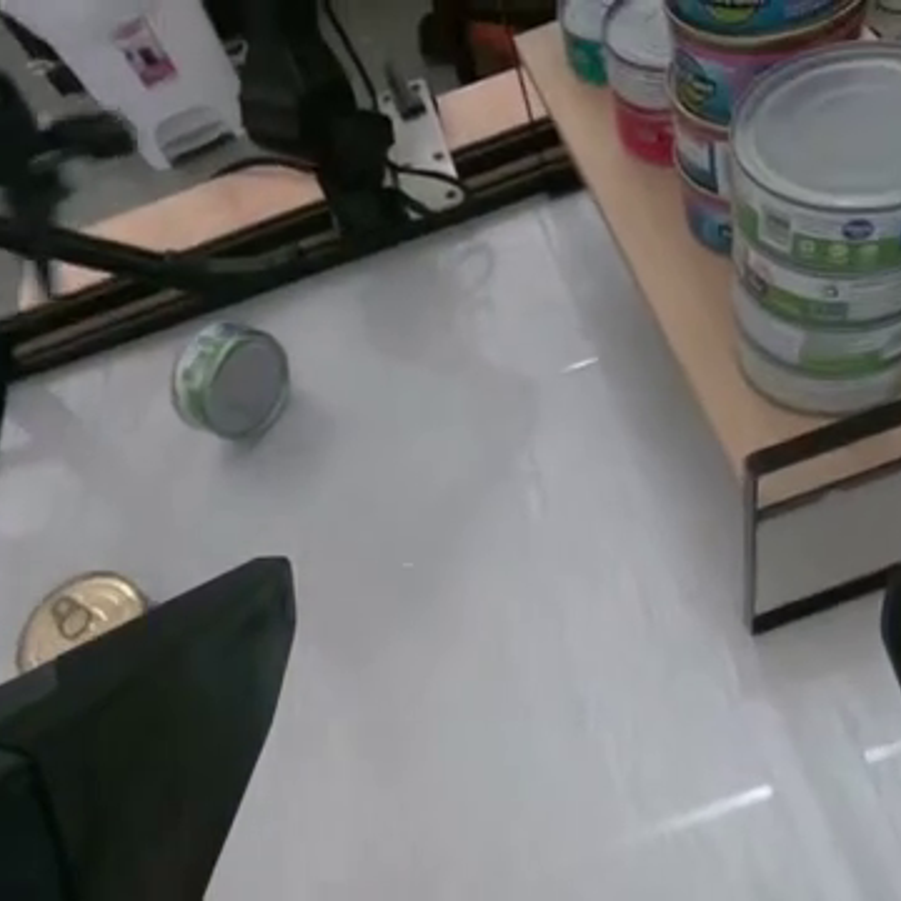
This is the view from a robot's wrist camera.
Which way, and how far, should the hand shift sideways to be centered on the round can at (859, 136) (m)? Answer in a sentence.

Centering the tool tip on the round can at (859, 136) calls for a sideways translation of 0.105 metres right.

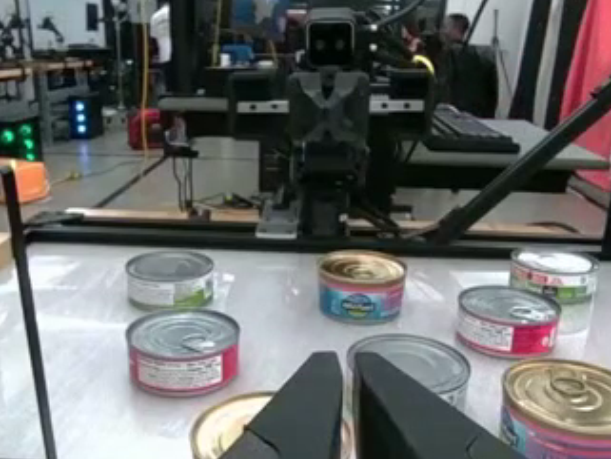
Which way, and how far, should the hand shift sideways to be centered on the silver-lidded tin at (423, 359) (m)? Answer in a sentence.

Centering the tool tip on the silver-lidded tin at (423, 359) calls for a sideways translation of 0.085 metres right.

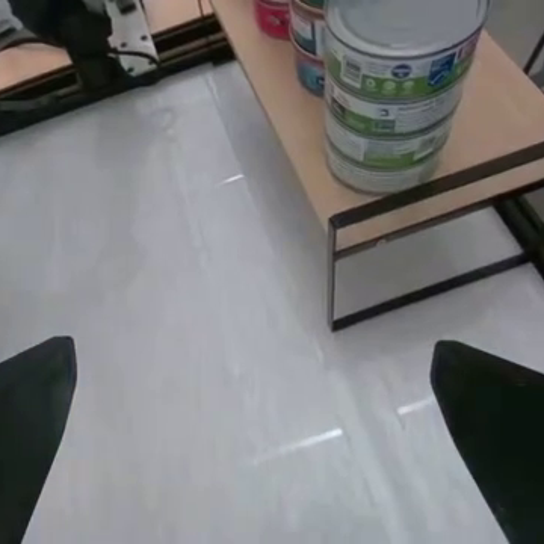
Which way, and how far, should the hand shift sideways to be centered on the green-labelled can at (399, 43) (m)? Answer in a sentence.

Centering the tool tip on the green-labelled can at (399, 43) calls for a sideways translation of 0.087 metres right.

